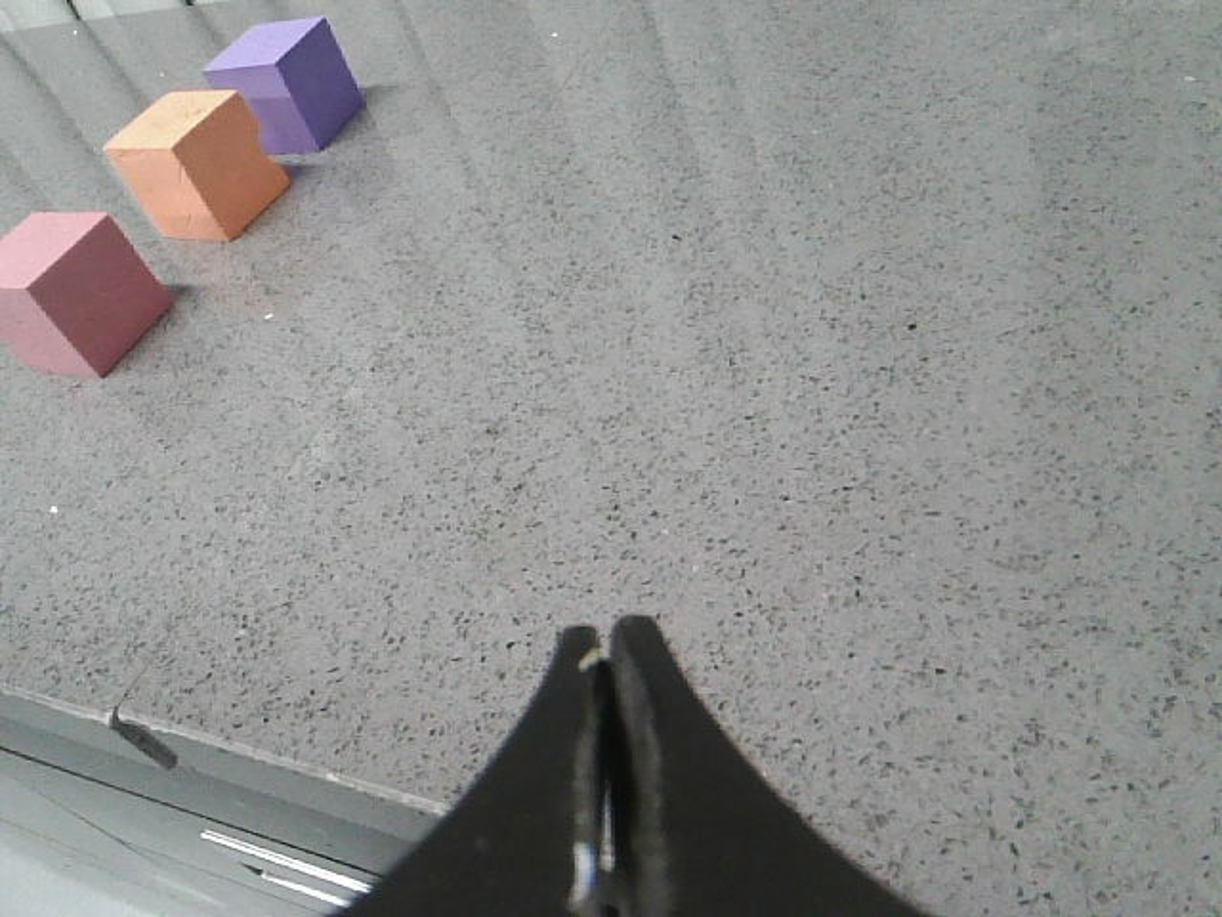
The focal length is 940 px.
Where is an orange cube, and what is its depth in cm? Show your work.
Location: (188, 157)
Endpoints: (158, 102), (244, 228)
Size in pixels = sqrt((244 - 158)^2 + (228 - 102)^2) = 153 px
Actual size ≈ 8.6 cm
Distance = focal length * actual size / size in pixels = 940 * 8.6 / 153 = 52.8 cm
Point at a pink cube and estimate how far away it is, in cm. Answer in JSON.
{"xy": [83, 297], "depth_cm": 46.7}
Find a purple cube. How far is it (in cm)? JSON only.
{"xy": [291, 71], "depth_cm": 57.4}
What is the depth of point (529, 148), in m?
0.534
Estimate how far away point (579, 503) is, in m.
0.341
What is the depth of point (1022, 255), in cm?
36.9
